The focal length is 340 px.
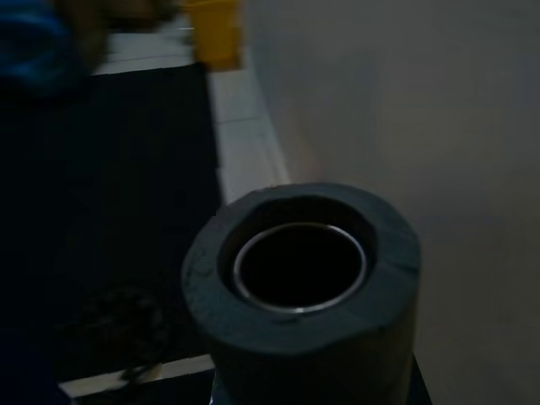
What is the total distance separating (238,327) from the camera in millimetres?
66

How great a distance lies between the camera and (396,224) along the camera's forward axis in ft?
0.261

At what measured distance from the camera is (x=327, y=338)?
0.061 m

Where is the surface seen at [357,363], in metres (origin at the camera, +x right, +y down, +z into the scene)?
(0.016, 0.031, 0.064)

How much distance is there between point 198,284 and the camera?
75 millimetres

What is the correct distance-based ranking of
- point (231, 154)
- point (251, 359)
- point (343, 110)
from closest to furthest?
point (251, 359), point (343, 110), point (231, 154)

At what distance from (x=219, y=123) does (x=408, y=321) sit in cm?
108.4

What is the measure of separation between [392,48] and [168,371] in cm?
66.4

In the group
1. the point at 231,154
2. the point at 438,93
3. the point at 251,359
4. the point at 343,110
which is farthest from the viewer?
the point at 231,154

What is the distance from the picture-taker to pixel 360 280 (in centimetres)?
7.5

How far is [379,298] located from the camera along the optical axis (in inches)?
2.60

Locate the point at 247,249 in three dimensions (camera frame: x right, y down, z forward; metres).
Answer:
(-0.005, 0.012, 0.079)

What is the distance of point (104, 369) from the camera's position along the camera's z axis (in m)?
0.657

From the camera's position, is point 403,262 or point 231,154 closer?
point 403,262

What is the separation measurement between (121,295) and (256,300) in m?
0.772

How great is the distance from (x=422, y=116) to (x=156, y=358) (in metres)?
0.643

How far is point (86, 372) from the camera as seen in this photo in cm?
65.3

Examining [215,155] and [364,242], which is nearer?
[364,242]

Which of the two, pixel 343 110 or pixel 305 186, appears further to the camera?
pixel 343 110

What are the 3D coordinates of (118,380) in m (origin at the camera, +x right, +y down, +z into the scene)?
(-0.290, 0.345, 0.646)

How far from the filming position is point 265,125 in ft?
3.426

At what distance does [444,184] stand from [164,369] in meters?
0.618
